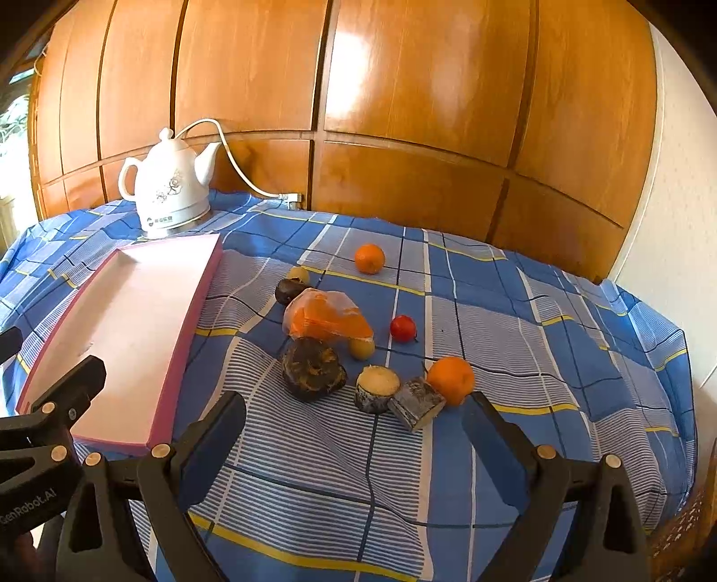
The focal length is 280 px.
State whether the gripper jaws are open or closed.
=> open
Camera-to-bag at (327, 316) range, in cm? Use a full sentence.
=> As far as I can tell, the bag at (327, 316) is 21.9 cm from the camera.
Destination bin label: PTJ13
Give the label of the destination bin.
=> PTJ13
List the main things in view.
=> A white kettle, a shallow pink-edged box, orange and red round fruits, an orange plastic bag, some dark chunky pieces and black gripper jaws are on or above a cloth in front of a wooden wall.
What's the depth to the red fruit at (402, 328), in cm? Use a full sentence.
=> The distance between the camera and the red fruit at (402, 328) comes out to 26.4 cm.
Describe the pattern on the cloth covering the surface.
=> plaid with stripes
